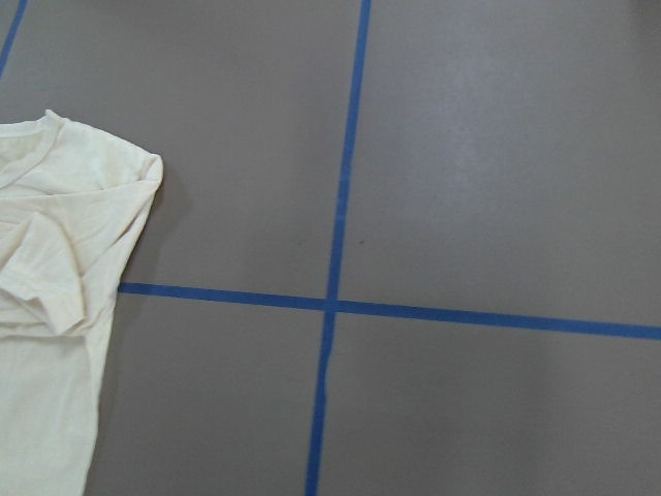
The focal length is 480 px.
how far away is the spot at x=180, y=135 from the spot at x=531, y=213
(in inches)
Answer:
Around 13.1 inches
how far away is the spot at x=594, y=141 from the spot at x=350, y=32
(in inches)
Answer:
Around 9.8 inches
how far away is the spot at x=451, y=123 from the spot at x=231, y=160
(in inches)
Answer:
Around 8.1 inches
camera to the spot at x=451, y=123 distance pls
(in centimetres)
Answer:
Around 43.1 centimetres
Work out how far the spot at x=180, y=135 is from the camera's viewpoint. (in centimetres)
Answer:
Around 46.8 centimetres
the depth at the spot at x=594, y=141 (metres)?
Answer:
Around 0.408 metres
